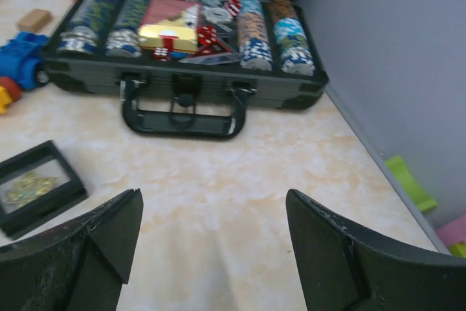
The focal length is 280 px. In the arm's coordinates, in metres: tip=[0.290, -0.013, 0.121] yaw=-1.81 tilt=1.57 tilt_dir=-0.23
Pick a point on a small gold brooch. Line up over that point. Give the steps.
Small gold brooch: pixel (31, 187)
Where the gripper would land: (202, 268)
Offset right in the image ≈ -0.157 m
Offset up in the image ≈ 0.060 m
Image right, in the arm's axes = (cos(yaw), sin(yaw)) = (cos(-1.81), sin(-1.81)) = (-0.237, -0.972)
Image up, in the arm's axes = (-sin(yaw), cos(yaw)) = (0.972, -0.237)
Move = offset right × image right + offset up × image up = -0.157 × (-0.237, -0.972) + 0.060 × (0.972, -0.237) = (0.096, 0.138) m
Target = tip + move = (0.290, -0.013) + (0.096, 0.138) = (0.386, 0.125) m
Length of the move = √(0.096² + 0.138²) = 0.168 m
Lined up already (within 0.02 m)? 0.168 ≥ 0.02, so no
